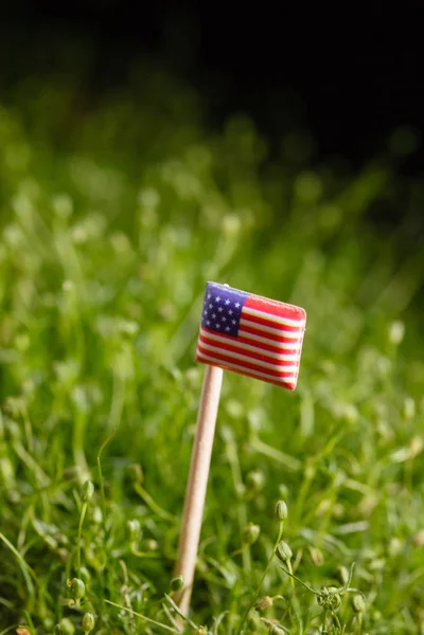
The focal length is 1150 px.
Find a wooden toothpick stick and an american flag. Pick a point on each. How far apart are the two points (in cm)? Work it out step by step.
Wooden toothpick stick: at (198, 484), depth ≈ 15.3 cm
American flag: at (251, 334), depth ≈ 14.6 cm
Offset across the image ≈ 2.1 cm
Depth offset = 15.3 - 14.6 = 0.7 cm
Total distance = √(offset across the image² + depth offset²) = √(2.1² + 0.7²) = 2.2 cm
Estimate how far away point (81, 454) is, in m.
0.184
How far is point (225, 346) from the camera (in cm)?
14.7
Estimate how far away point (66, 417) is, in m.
0.192
